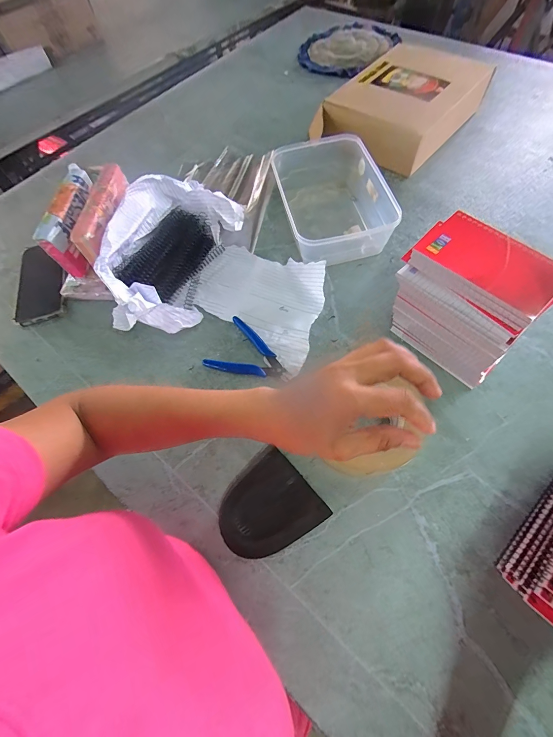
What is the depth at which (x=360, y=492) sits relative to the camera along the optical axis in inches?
14.80

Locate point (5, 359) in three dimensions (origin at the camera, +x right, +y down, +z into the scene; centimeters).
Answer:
(-42.1, -1.4, 50.4)

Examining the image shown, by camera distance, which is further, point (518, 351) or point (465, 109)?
point (465, 109)

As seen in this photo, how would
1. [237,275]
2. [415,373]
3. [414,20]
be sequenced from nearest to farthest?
[415,373]
[237,275]
[414,20]

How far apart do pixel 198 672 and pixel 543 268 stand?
1.434 ft

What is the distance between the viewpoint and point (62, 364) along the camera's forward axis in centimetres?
50.1

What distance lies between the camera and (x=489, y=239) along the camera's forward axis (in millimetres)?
345

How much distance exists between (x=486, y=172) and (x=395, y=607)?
71.9cm

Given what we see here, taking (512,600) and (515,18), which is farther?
(515,18)

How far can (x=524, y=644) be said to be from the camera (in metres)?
0.305

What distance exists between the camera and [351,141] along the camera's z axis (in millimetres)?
576

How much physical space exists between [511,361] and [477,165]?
42.4cm

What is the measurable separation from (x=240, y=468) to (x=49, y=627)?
24.6 cm

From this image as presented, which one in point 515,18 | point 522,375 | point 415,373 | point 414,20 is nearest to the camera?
point 415,373

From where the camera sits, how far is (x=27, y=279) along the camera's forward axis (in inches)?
22.33

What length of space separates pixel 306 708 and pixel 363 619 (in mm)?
90

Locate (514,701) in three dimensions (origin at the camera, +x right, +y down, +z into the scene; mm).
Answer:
(213, 299, 290)

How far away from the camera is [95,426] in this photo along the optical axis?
0.958 feet

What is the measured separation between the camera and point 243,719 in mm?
177

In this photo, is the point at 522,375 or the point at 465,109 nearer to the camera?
the point at 522,375

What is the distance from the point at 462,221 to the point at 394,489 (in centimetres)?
31.1

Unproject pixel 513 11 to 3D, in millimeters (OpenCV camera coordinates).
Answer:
(1100, -1657, 1501)

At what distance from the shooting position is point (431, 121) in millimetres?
573
